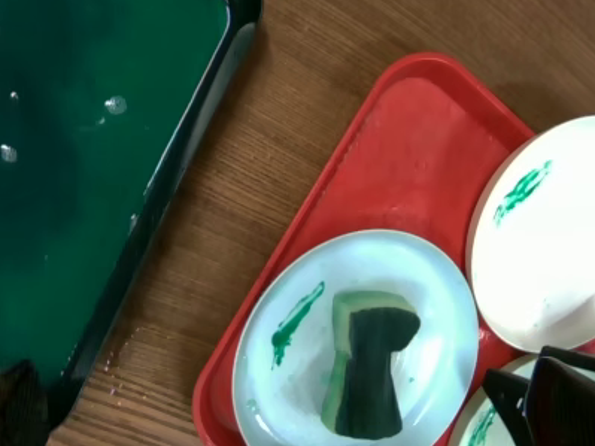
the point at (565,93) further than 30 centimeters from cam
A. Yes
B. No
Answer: A. Yes
